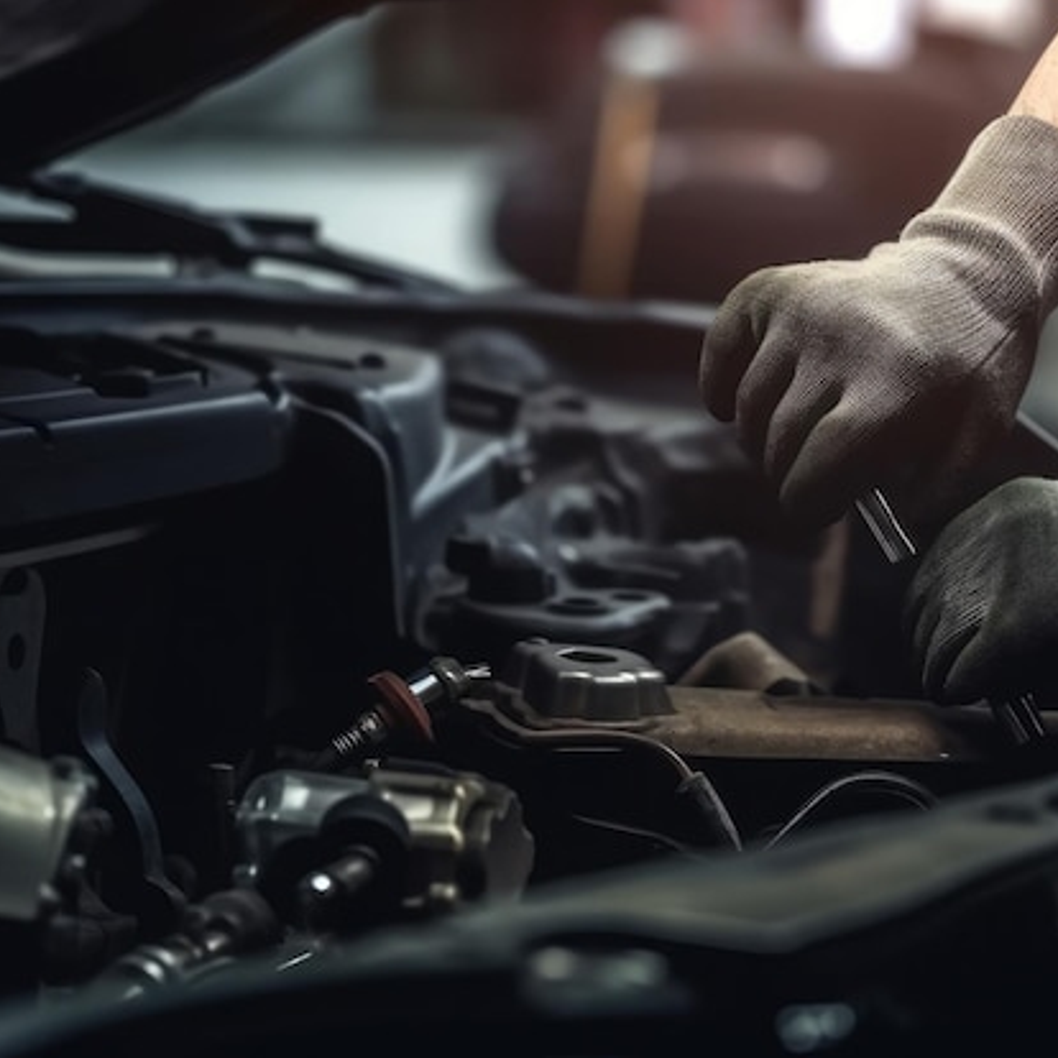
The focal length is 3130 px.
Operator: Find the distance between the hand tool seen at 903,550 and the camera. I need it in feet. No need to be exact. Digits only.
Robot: 4
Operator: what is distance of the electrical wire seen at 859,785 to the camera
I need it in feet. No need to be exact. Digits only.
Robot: 4
